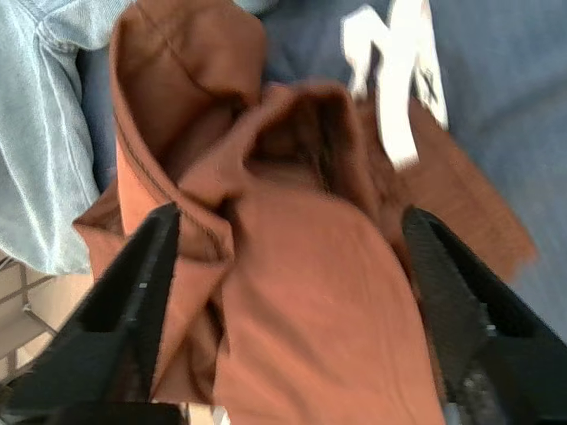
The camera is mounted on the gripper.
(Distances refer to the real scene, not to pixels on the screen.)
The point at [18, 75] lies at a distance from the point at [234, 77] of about 0.207 metres.
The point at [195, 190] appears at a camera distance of 0.155 metres.
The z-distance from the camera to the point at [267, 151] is 0.173 metres.
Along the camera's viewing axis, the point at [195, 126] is 0.180 metres out.
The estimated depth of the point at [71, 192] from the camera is 0.294 metres.
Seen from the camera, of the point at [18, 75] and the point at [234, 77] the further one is the point at [18, 75].
